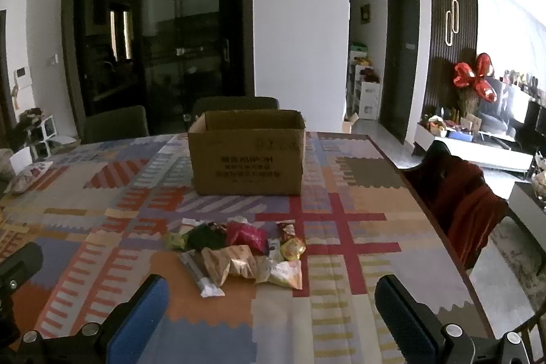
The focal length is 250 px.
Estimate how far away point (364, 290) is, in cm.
34.2
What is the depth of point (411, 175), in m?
0.725
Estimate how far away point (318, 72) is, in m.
1.463
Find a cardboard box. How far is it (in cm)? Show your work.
Pixel: (242, 151)
Opposite edges: (190, 152), (304, 152)
Size in the image = 304 - 190 = 114 px
Physical size ≈ 23.0 cm
Distance from the camera = focal length · physical size / size in the image = 250 · 23.0 / 114 = 50.4 cm
